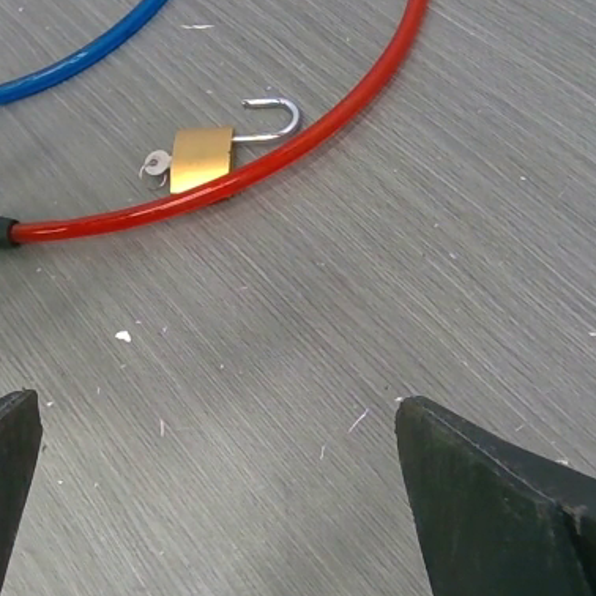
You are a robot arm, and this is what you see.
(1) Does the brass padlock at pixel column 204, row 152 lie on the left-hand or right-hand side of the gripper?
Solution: left
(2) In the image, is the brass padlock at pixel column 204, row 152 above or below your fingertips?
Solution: above
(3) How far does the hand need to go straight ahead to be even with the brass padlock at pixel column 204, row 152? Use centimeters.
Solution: 26.5
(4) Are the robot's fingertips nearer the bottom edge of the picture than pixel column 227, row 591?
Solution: no
